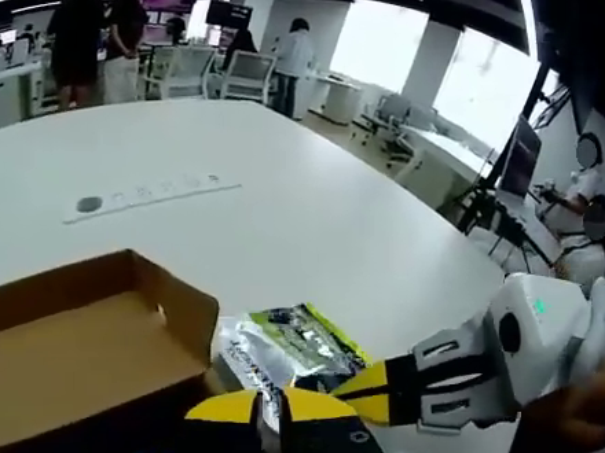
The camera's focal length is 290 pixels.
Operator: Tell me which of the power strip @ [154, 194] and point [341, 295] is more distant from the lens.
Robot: The power strip @ [154, 194], I'd say.
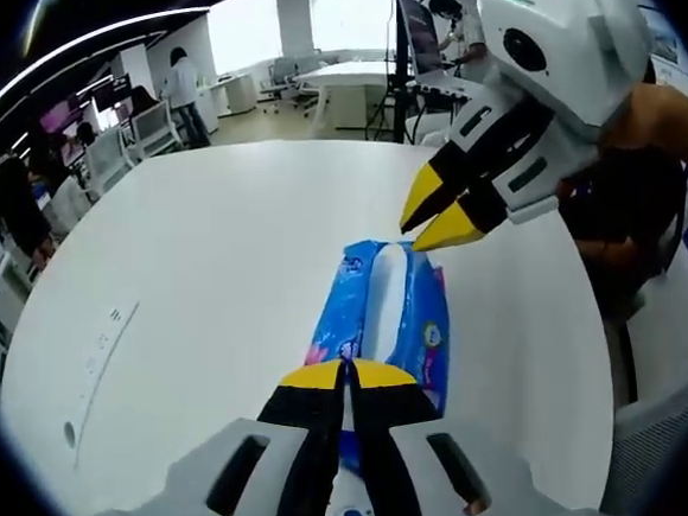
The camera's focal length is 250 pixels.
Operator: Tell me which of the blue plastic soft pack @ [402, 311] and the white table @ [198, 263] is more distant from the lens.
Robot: The white table, I'd say.
